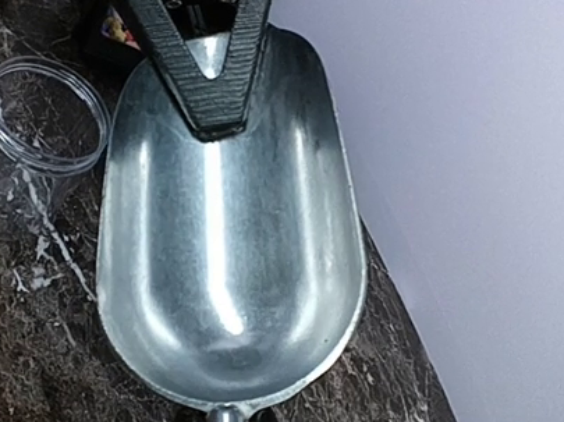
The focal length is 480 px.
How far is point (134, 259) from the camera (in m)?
0.11
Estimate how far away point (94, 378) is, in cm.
29.5
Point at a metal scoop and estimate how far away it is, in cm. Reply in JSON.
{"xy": [230, 263], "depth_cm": 11.5}
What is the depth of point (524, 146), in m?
0.56
